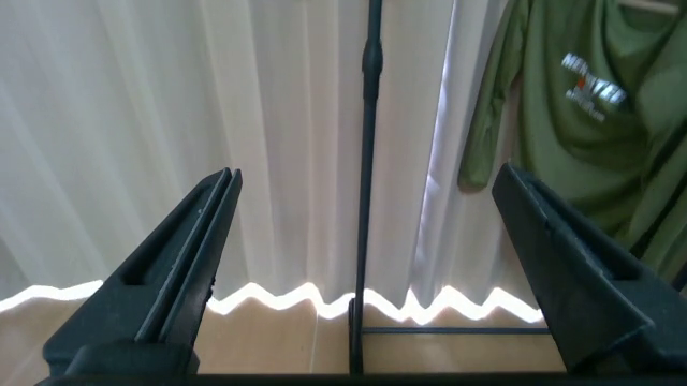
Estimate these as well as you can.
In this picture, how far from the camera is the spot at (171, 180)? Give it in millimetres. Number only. 916
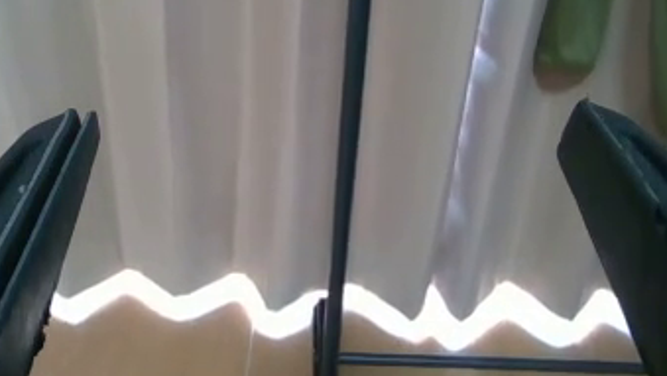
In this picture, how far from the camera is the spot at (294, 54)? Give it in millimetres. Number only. 835
